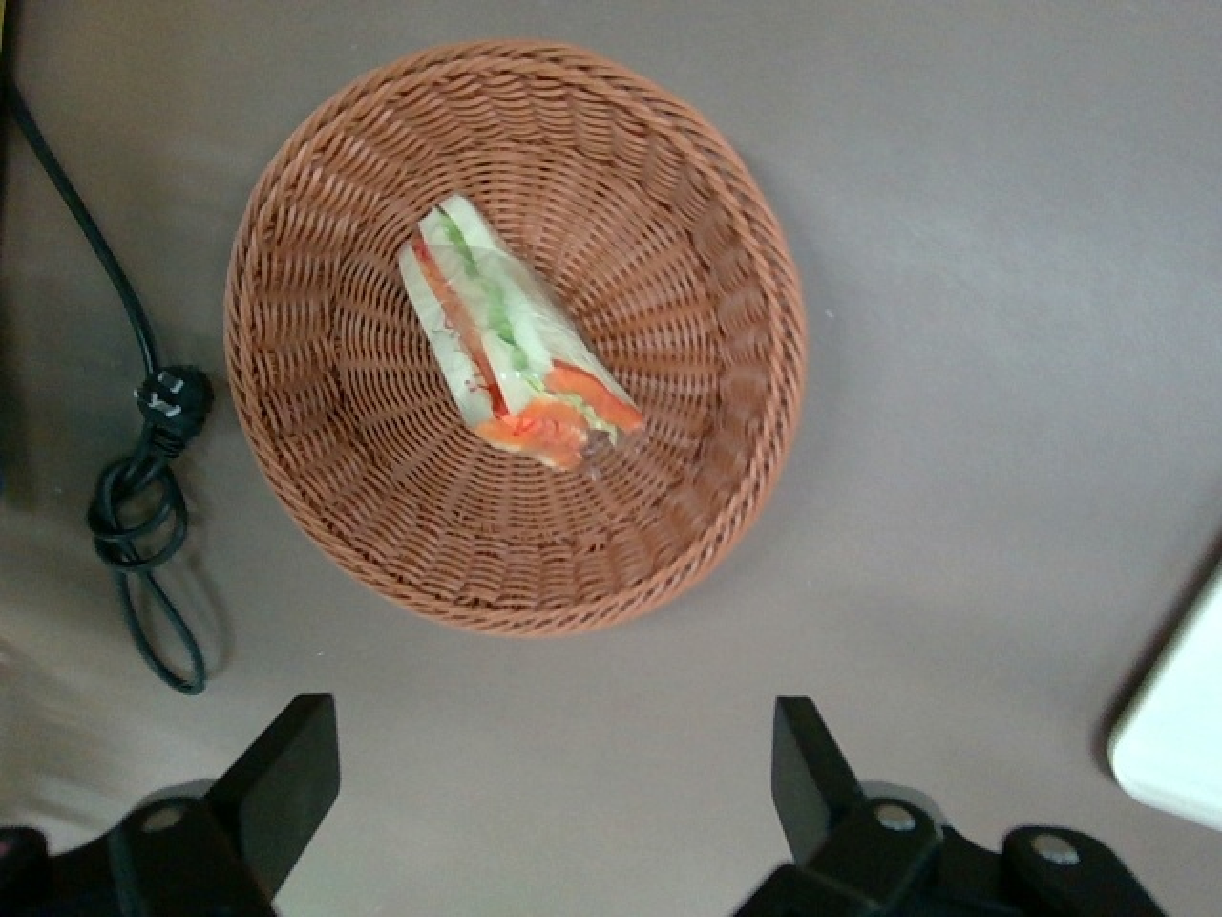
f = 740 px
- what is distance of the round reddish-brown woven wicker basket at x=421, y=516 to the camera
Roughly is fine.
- 17 inches
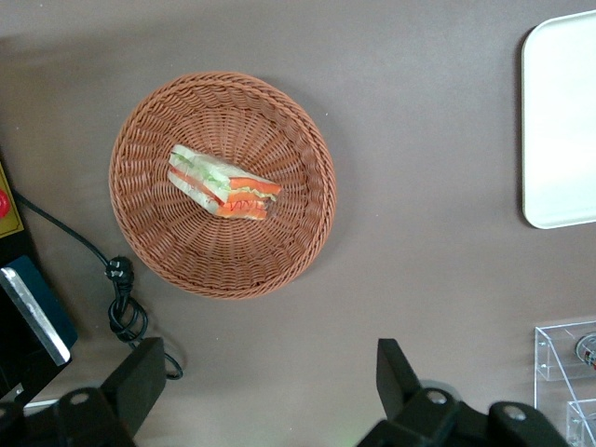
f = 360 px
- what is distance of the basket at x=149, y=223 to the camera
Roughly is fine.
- 20 inches
